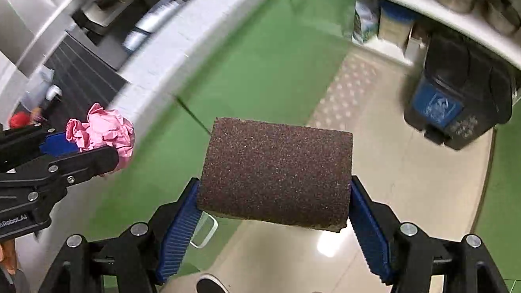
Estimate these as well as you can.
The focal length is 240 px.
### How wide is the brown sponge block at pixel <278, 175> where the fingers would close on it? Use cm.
About 4.6 centimeters.

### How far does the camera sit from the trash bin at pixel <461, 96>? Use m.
About 0.629 meters.

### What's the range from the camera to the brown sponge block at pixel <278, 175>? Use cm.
About 10.6 centimeters.

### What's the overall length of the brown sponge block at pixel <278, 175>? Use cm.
About 6.8 centimeters.

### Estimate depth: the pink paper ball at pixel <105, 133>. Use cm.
About 13.4 centimeters.

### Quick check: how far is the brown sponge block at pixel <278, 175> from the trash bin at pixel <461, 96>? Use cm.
About 82.7 centimeters.

